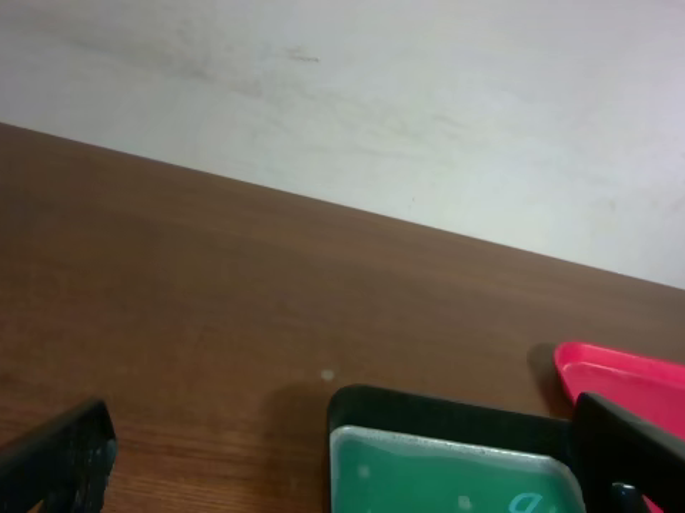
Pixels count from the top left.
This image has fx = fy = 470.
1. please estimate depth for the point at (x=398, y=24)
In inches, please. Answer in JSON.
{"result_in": 20.7}
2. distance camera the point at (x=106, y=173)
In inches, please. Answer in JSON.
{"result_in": 21.0}
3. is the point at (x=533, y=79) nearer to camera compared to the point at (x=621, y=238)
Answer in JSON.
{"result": true}
